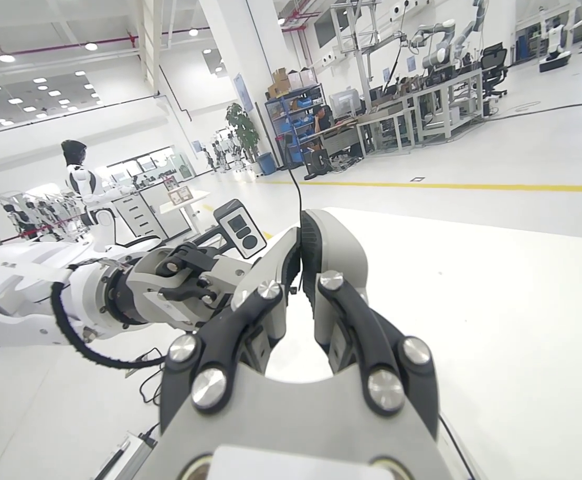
Would you say the point at (39, 331) sits under 0.5 ft away from the camera? True or false? false
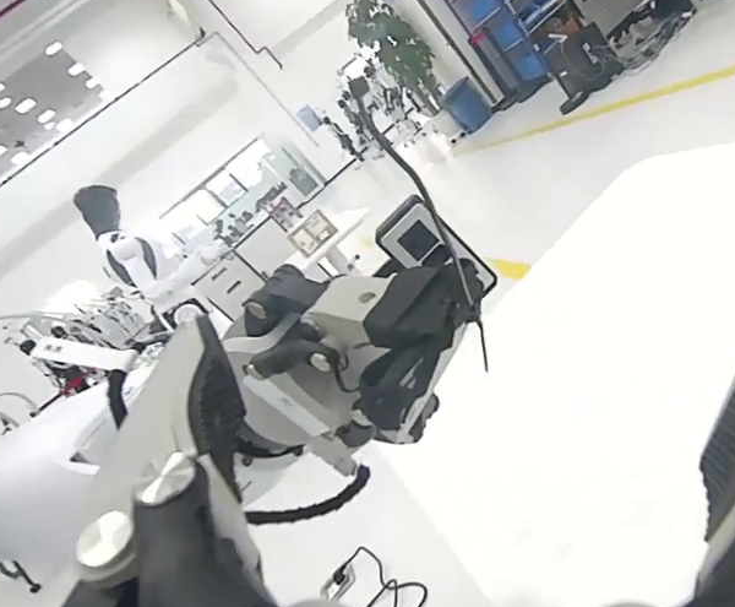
Would you say the point at (495, 189) sits under 9 ft away from the camera? True or false? false
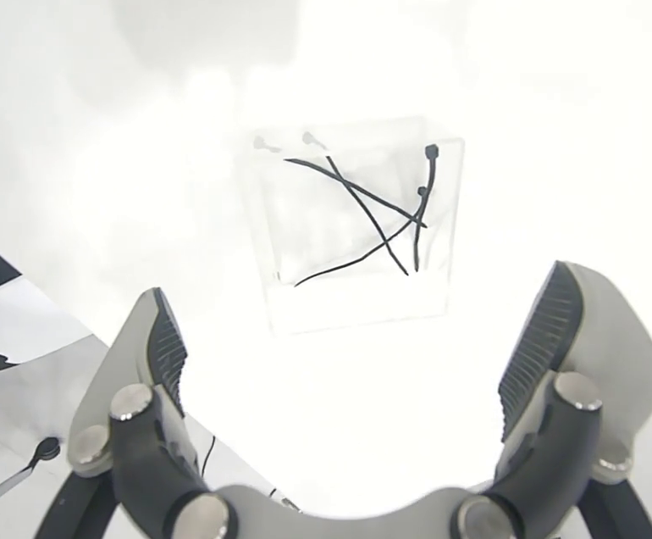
Would you say the point at (566, 447) sits under 0.53 ft away from the camera? True or false? true
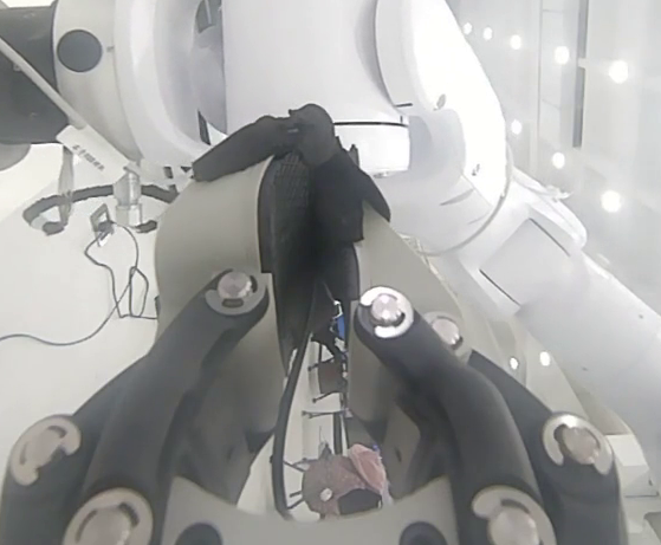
Would you say the point at (18, 168) sits under 0.6 ft away from the camera? True or false? false
